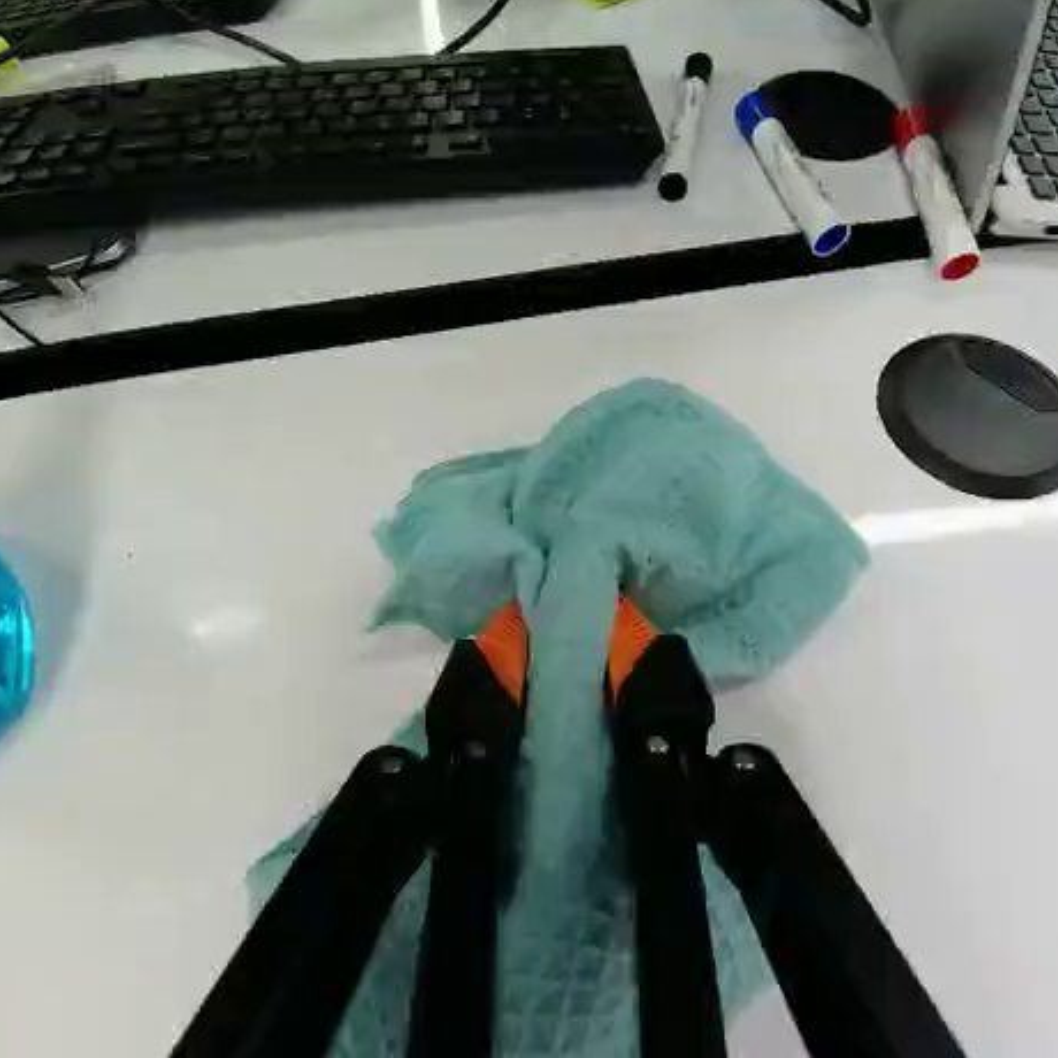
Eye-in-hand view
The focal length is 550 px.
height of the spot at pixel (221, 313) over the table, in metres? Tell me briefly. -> It's 0.000 m up.
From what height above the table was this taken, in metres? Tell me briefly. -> The camera is at 0.210 m.
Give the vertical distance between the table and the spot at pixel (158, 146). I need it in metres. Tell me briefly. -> Its height is 0.034 m.
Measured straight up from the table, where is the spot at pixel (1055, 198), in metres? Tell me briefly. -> It's 0.017 m up.
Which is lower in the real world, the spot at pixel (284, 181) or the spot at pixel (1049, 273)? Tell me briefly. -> The spot at pixel (1049, 273) is lower.
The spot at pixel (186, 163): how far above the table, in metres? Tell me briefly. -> It's 0.034 m up.
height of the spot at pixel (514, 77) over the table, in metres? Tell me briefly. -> It's 0.026 m up.
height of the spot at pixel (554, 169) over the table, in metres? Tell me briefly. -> It's 0.017 m up.
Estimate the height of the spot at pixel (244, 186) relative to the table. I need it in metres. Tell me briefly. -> Its height is 0.023 m.
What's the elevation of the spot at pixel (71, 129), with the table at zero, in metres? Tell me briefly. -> Its height is 0.033 m.
